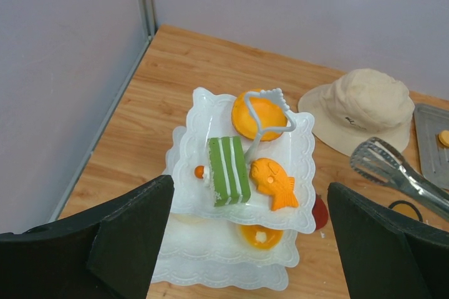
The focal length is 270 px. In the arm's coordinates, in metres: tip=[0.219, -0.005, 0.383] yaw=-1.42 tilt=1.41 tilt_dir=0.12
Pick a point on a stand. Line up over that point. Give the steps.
Stand: pixel (300, 143)
Where the gripper would land: (219, 257)
Error right in the image ≈ 0.077 m
Error up in the image ≈ 0.110 m
Image right, in the arm's axes = (cos(yaw), sin(yaw)) = (cos(-1.42), sin(-1.42)) = (0.150, -0.989)
Image up, in the arm's axes = (-sin(yaw), cos(yaw)) = (0.989, 0.150)
Move = error right × image right + error up × image up = 0.077 × (0.150, -0.989) + 0.110 × (0.989, 0.150) = (0.120, -0.060) m
Goal = tip + move = (0.219, -0.005) + (0.120, -0.060) = (0.339, -0.065) m
Distance to move = √(0.120² + (-0.060)²) = 0.134 m
Lined up before the move (within 0.02 m)? 0.134 ≥ 0.02, so no
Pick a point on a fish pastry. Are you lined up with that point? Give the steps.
Fish pastry: pixel (274, 182)
Where the gripper would land: (219, 257)
Error right in the image ≈ 0.042 m
Error up in the image ≈ 0.053 m
Image right, in the arm's axes = (cos(yaw), sin(yaw)) = (cos(-1.42), sin(-1.42)) = (0.150, -0.989)
Image up, in the arm's axes = (-sin(yaw), cos(yaw)) = (0.989, 0.150)
Move = error right × image right + error up × image up = 0.042 × (0.150, -0.989) + 0.053 × (0.989, 0.150) = (0.059, -0.034) m
Goal = tip + move = (0.219, -0.005) + (0.059, -0.034) = (0.278, -0.039) m
Distance to move = √(0.059² + (-0.034)²) = 0.068 m
Lined up (within 0.02 m)? 0.068 ≥ 0.02, so no
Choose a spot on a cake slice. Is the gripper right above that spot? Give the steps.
Cake slice: pixel (228, 171)
Where the gripper would land: (219, 257)
Error right in the image ≈ -0.005 m (as if seen from straight overhead; perspective puts the point's pixel right of the landing spot)
Error up in the image ≈ 0.053 m
Image right, in the arm's axes = (cos(yaw), sin(yaw)) = (cos(-1.42), sin(-1.42)) = (0.150, -0.989)
Image up, in the arm's axes = (-sin(yaw), cos(yaw)) = (0.989, 0.150)
Move = error right × image right + error up × image up = -0.005 × (0.150, -0.989) + 0.053 × (0.989, 0.150) = (0.052, 0.013) m
Goal = tip + move = (0.219, -0.005) + (0.052, 0.013) = (0.271, 0.008) m
Distance to move = √(0.052² + 0.013²) = 0.054 m
Lined up (within 0.02 m)? 0.054 ≥ 0.02, so no
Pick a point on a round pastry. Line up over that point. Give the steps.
Round pastry: pixel (271, 115)
Where the gripper would land: (219, 257)
Error right in the image ≈ 0.036 m
Error up in the image ≈ 0.122 m
Image right, in the arm's axes = (cos(yaw), sin(yaw)) = (cos(-1.42), sin(-1.42)) = (0.150, -0.989)
Image up, in the arm's axes = (-sin(yaw), cos(yaw)) = (0.989, 0.150)
Move = error right × image right + error up × image up = 0.036 × (0.150, -0.989) + 0.122 × (0.989, 0.150) = (0.126, -0.017) m
Goal = tip + move = (0.219, -0.005) + (0.126, -0.017) = (0.345, -0.022) m
Distance to move = √(0.126² + (-0.017)²) = 0.127 m
Lined up before the move (within 0.02 m)? 0.127 ≥ 0.02, so no
